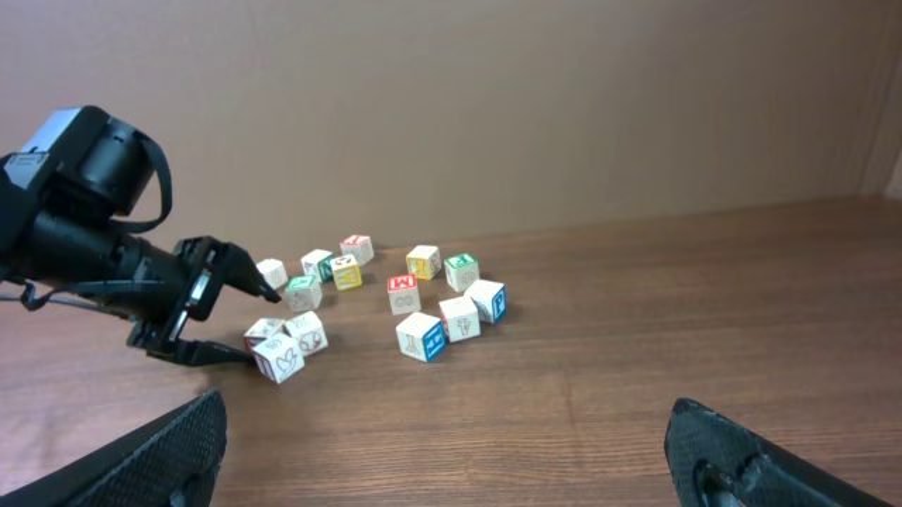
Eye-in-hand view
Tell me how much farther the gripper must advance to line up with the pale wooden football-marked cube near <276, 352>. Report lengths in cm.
Around 25.7 cm to go.
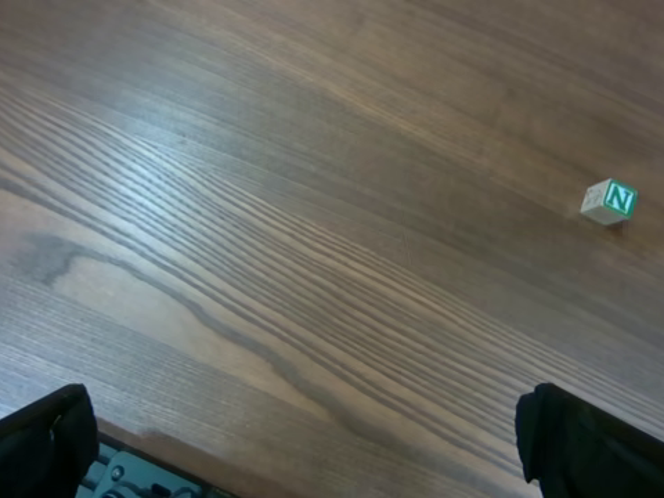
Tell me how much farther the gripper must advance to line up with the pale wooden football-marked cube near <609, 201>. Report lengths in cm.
Around 31.7 cm to go.
